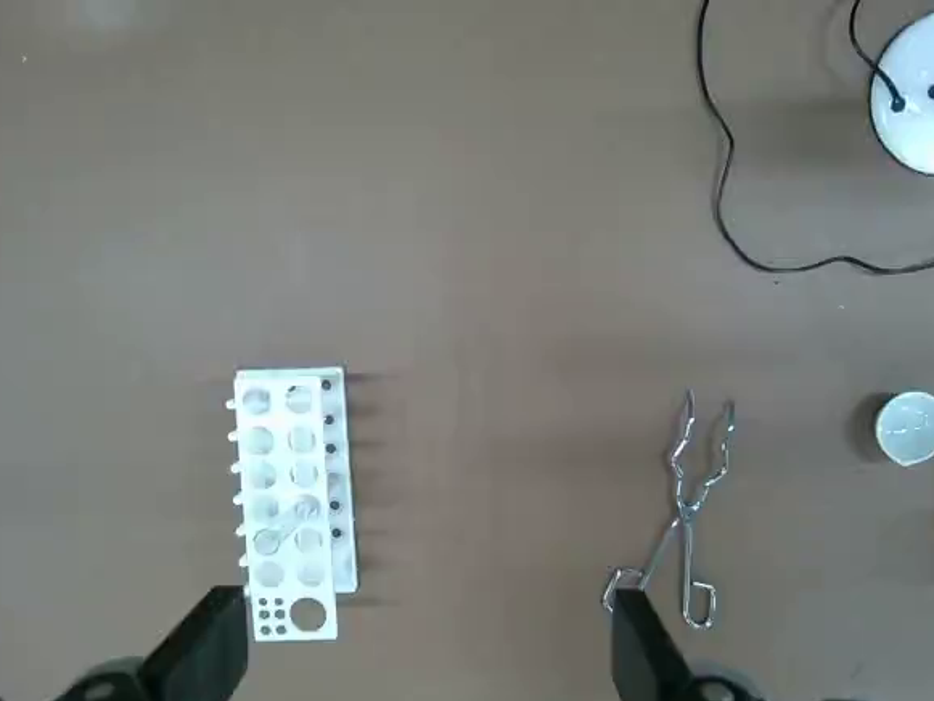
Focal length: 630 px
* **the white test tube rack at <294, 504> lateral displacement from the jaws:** Left: 137 mm.
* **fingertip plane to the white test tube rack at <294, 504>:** 340 mm.
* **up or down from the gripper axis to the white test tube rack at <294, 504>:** Down.
